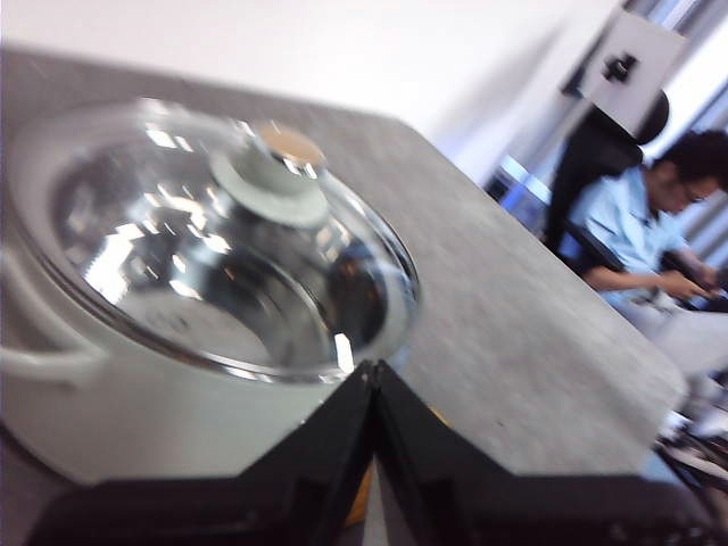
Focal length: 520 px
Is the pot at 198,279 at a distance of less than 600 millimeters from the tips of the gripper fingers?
Yep

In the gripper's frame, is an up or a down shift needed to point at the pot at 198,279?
Down

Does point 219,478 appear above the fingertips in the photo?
Nope

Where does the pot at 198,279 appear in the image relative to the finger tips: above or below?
Above

